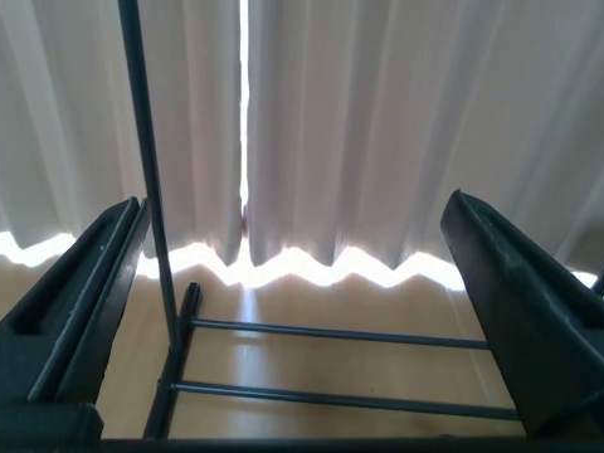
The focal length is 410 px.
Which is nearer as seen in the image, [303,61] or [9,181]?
[303,61]

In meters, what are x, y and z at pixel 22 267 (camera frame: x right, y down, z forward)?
(-0.766, 0.112, 1.047)

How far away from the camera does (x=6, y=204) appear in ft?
3.271

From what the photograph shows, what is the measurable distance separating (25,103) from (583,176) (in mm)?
1239

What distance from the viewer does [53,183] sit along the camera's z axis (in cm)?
99.0

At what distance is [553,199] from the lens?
977 millimetres

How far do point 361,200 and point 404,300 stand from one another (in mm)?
285

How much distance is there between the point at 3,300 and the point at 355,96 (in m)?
0.973

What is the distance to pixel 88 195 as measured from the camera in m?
0.992

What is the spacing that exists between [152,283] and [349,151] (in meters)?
0.601

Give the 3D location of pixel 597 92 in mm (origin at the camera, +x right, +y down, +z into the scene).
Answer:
(559, -256, 828)

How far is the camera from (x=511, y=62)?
796 mm

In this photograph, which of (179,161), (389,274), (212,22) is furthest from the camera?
(389,274)

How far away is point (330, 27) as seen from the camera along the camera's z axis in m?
0.747

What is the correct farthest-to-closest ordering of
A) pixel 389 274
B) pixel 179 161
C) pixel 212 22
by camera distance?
pixel 389 274 > pixel 179 161 > pixel 212 22

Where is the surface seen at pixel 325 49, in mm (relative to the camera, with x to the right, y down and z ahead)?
(41, -333, 774)

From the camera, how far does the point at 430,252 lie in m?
1.078

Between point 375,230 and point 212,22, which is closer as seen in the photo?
point 212,22

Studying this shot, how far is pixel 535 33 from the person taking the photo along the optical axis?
30.03 inches

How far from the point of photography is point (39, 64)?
79.5 cm

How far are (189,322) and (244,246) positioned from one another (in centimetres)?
25.1

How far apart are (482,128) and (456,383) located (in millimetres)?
531

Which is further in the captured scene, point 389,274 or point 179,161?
point 389,274
